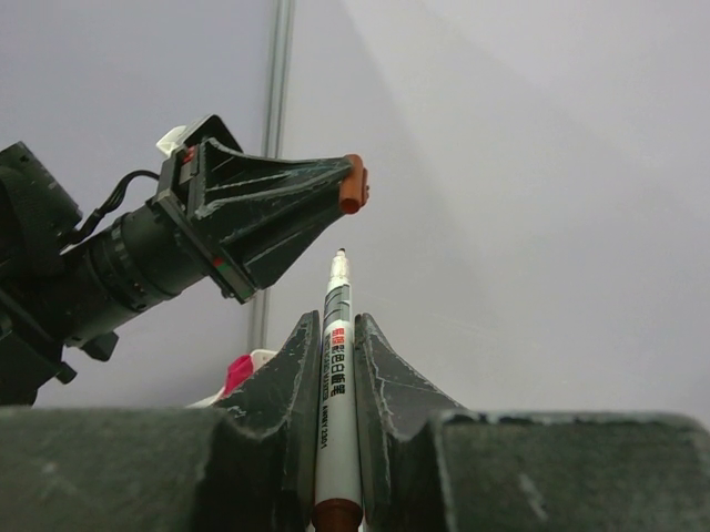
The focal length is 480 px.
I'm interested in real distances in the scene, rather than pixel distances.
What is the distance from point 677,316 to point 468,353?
0.295 meters

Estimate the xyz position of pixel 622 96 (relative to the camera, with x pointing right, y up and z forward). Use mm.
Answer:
(353, 223, 636)

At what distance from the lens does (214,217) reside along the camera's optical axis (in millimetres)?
241

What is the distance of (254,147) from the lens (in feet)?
3.055

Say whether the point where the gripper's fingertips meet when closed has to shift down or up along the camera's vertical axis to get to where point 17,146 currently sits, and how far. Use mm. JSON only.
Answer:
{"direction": "up", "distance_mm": 83}

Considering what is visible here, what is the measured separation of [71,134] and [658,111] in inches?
30.70

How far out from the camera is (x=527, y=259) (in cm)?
72.6

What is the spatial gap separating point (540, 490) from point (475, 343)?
0.783 metres

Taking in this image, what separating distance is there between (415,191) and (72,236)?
607mm

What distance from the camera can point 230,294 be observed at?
0.899ft

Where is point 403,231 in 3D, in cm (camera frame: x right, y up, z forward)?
(8.3, 6.1, 83.6)

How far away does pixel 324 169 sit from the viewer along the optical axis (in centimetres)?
25.5

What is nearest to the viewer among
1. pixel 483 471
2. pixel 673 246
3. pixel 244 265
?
pixel 483 471

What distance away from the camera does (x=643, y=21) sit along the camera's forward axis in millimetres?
614

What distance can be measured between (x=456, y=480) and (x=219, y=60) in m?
0.905

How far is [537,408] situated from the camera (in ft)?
2.427

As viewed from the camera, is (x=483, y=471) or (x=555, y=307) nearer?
(x=483, y=471)

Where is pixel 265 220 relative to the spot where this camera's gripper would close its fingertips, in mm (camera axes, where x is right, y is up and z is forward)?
(-41, 41, 100)

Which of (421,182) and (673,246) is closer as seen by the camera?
(673,246)

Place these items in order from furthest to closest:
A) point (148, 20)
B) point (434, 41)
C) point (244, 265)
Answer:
point (434, 41), point (148, 20), point (244, 265)

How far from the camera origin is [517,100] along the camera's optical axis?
709 mm

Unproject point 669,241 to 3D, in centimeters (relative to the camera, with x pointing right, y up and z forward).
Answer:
(40.6, 3.2, 62.5)

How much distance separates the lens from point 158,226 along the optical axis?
0.271 metres

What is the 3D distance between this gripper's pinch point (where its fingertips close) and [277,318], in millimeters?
889

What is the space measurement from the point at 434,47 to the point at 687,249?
0.469 metres

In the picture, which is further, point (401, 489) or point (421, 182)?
point (421, 182)

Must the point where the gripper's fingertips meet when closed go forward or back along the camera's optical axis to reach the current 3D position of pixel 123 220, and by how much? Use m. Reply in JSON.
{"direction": "forward", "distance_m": 0.132}
